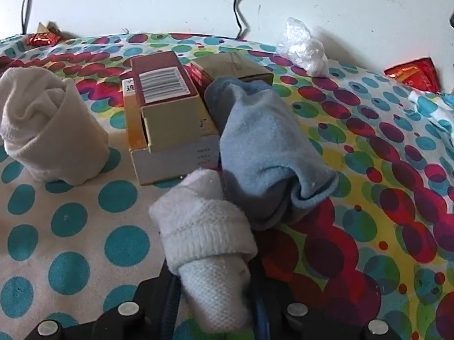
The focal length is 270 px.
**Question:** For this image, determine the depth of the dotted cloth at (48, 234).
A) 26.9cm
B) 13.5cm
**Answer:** B

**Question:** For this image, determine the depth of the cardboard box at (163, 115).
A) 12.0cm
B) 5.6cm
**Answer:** A

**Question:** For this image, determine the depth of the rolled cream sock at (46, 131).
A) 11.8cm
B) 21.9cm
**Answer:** A

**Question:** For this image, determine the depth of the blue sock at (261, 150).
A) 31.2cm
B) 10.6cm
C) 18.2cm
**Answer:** B

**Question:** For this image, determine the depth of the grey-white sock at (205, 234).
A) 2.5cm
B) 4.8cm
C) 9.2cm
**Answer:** C

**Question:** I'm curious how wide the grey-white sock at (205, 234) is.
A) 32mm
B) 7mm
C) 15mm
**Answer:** A

